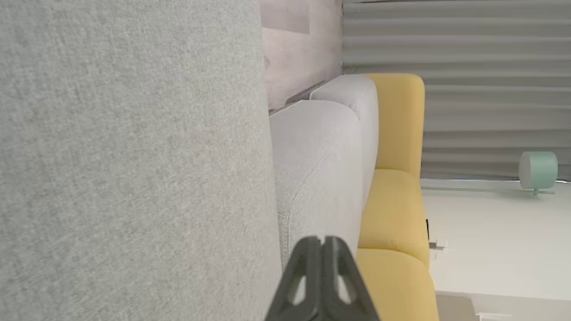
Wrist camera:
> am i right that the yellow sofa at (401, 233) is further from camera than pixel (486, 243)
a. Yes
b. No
b
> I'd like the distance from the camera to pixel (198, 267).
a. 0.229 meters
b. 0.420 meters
a
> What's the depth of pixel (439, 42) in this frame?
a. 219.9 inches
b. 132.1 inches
b
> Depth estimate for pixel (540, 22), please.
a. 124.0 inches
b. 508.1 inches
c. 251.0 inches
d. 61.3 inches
a
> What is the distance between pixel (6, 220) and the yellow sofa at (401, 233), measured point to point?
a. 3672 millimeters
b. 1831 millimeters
b
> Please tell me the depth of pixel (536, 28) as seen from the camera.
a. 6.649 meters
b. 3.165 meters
b
